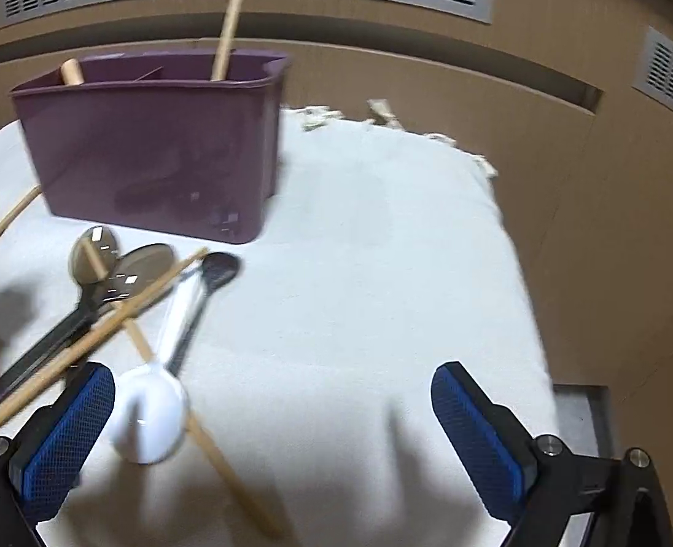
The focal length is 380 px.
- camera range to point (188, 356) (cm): 17.3
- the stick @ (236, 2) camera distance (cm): 20.3
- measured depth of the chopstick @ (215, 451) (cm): 14.2
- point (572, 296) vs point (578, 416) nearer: point (572, 296)
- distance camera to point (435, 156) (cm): 34.5
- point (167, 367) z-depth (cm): 16.5
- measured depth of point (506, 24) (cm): 27.8
